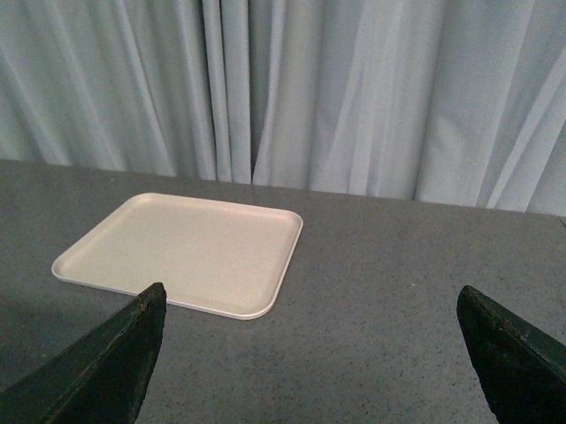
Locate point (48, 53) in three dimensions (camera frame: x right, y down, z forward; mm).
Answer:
(-443, -307, 657)

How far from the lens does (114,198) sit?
2.147ft

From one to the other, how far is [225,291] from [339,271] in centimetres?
15.0

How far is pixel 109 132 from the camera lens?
70.8cm

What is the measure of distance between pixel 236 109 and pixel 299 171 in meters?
0.161

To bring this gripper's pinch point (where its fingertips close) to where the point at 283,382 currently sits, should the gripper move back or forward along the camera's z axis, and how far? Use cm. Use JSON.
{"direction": "forward", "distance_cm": 23.7}

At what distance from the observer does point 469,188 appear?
57.4cm

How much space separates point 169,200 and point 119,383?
1.927 feet

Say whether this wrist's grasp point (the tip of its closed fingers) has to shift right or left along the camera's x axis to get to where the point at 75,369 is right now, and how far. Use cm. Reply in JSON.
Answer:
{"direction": "left", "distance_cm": 4.7}

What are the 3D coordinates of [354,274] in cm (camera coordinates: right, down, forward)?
(9.4, 7.7, 46.6)

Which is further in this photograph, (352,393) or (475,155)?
(475,155)

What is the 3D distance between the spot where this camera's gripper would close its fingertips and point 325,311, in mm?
326

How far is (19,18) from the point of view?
63.2 cm

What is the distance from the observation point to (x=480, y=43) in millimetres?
455

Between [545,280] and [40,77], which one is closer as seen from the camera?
[545,280]

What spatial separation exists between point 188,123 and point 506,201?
1.883 feet

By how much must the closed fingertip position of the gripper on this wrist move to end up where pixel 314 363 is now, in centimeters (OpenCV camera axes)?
(2.3, 12.6, 25.3)

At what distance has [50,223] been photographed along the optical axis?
1.910 ft

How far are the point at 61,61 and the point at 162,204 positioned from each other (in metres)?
0.328

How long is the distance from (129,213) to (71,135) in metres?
0.304

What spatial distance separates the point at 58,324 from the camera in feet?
1.315

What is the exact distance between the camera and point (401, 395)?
324 millimetres

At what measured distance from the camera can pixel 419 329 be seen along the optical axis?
0.386 m

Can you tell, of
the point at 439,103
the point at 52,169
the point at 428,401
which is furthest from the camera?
the point at 52,169

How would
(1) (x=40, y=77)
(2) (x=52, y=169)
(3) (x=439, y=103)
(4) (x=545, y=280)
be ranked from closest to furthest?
(4) (x=545, y=280) < (3) (x=439, y=103) < (1) (x=40, y=77) < (2) (x=52, y=169)

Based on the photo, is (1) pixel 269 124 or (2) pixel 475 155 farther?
(1) pixel 269 124

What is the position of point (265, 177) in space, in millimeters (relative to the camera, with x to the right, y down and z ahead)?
(-34, -74, 678)
